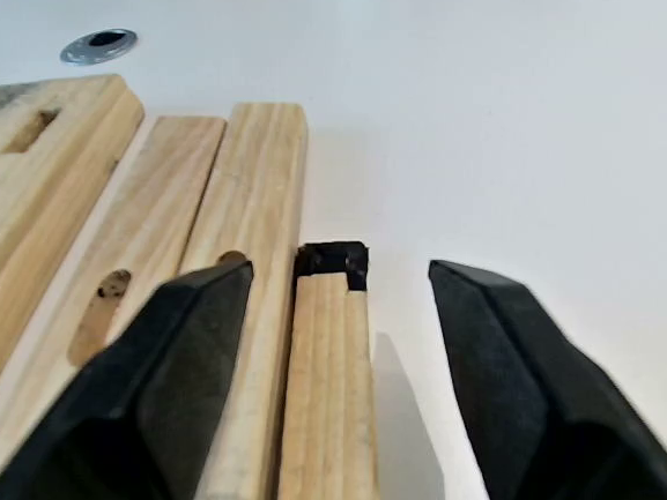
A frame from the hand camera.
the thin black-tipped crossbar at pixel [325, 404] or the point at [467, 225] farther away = the point at [467, 225]
